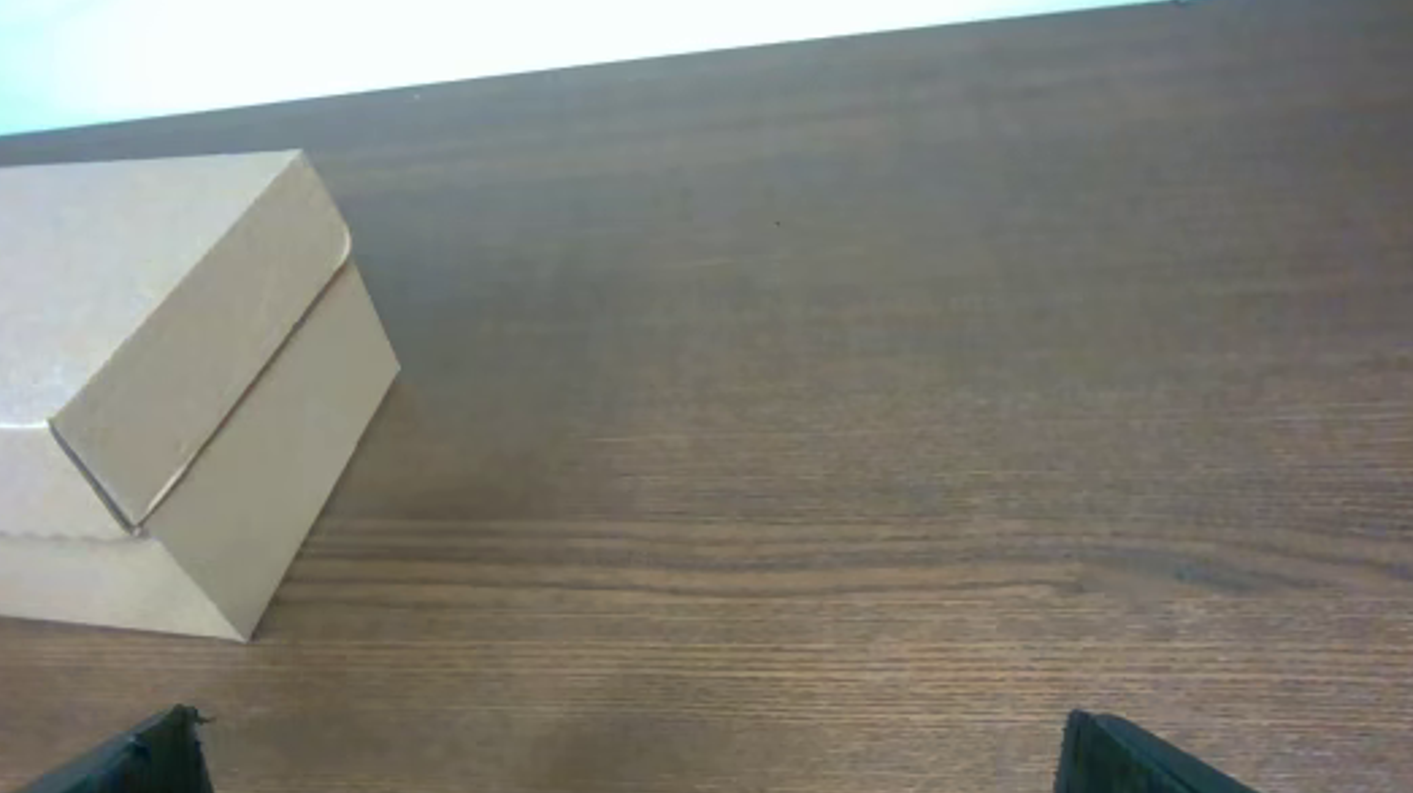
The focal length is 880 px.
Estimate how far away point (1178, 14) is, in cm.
50.4
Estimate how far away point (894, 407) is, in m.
0.311
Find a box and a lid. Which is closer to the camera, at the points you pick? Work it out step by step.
Box: at (93, 366), depth ≈ 22.1 cm
Lid: at (44, 312), depth ≈ 24.5 cm
Compare the depths: 22.1 < 24.5
Answer: box
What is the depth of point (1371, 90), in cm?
41.5
